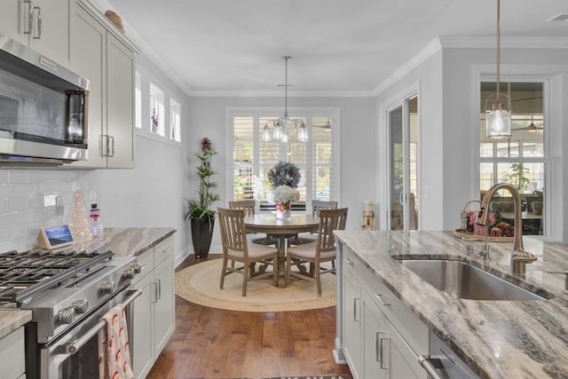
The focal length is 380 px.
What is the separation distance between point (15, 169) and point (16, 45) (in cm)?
85

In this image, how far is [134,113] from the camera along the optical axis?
2.92 m

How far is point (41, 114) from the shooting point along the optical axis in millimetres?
1618

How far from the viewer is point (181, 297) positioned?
4055 mm

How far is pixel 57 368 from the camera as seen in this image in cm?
126

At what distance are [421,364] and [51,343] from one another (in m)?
1.16

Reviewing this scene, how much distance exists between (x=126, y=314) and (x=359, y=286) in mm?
1206

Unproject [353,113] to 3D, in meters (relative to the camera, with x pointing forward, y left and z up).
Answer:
(6.35, -1.16, 1.27)

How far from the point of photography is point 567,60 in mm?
3938

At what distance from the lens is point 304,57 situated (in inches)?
175

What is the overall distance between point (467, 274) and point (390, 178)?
406 cm

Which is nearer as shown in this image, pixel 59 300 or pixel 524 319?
pixel 524 319

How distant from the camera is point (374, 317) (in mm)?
1768

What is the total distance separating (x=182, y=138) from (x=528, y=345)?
216 inches

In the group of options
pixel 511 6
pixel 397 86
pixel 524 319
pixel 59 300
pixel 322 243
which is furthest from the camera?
pixel 397 86

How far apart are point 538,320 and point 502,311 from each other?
94mm

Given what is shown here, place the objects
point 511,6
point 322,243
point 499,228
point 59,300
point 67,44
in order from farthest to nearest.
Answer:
point 322,243
point 511,6
point 499,228
point 67,44
point 59,300

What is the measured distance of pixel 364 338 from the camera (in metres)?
1.96

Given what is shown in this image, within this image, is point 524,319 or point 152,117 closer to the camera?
point 524,319

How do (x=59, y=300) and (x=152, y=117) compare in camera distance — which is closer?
(x=59, y=300)

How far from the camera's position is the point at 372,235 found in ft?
8.52

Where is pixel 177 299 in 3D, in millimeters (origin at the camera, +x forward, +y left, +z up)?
(4000, 1124, -1157)

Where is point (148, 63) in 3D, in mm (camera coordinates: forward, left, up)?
(4227, 1503, 1400)
